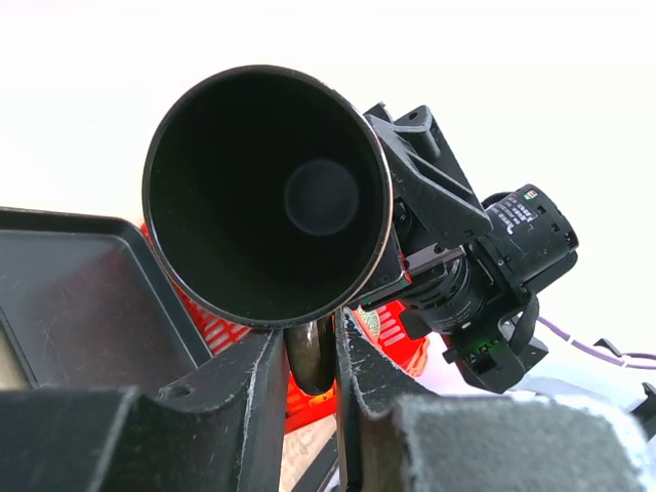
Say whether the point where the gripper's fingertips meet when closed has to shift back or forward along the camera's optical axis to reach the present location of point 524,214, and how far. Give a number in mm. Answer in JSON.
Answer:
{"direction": "forward", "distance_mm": 112}

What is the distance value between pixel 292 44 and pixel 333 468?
2.780 ft

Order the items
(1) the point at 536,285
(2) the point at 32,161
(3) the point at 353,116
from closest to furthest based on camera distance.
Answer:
(3) the point at 353,116
(1) the point at 536,285
(2) the point at 32,161

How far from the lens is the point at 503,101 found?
75.1 centimetres

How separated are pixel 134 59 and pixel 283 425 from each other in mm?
725

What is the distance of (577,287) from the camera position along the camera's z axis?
2.316ft

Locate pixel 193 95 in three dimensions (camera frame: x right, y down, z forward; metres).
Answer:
(-0.040, -0.044, 0.113)

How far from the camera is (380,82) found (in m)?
0.823

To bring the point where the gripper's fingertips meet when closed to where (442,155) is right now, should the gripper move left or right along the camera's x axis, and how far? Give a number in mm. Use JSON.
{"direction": "right", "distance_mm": 65}

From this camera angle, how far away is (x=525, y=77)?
737 mm

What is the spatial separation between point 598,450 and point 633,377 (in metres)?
0.477

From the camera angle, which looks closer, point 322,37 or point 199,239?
point 199,239

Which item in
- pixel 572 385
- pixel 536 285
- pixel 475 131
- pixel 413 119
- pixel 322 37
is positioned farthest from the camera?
pixel 322 37

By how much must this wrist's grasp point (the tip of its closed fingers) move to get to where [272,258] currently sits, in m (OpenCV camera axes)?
(-0.016, -0.021, 0.007)

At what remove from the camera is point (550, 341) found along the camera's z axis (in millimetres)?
350

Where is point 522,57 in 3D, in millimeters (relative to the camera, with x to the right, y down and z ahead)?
(350, -357, 738)

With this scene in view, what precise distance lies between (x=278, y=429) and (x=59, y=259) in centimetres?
47.8

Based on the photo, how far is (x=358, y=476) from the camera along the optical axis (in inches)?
2.65

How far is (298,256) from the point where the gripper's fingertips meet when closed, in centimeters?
2.6

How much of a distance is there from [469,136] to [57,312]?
28.36 inches

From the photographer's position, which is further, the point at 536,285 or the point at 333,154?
the point at 536,285

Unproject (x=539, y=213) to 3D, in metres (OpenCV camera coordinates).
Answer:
(0.133, -0.023, 0.257)

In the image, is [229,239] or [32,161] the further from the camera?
[32,161]

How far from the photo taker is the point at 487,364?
302 mm

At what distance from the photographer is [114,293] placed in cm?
51.7

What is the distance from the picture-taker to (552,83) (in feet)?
2.366

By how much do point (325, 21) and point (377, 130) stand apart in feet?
2.766
